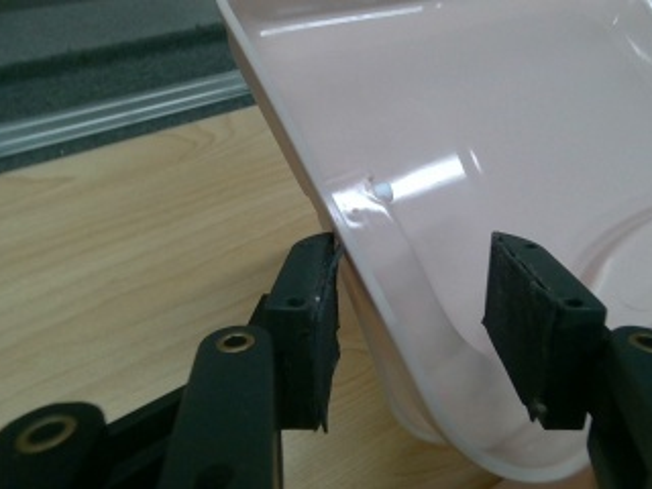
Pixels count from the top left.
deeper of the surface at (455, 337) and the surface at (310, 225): the surface at (310, 225)
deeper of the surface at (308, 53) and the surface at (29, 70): the surface at (29, 70)
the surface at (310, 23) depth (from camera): 7.0 in
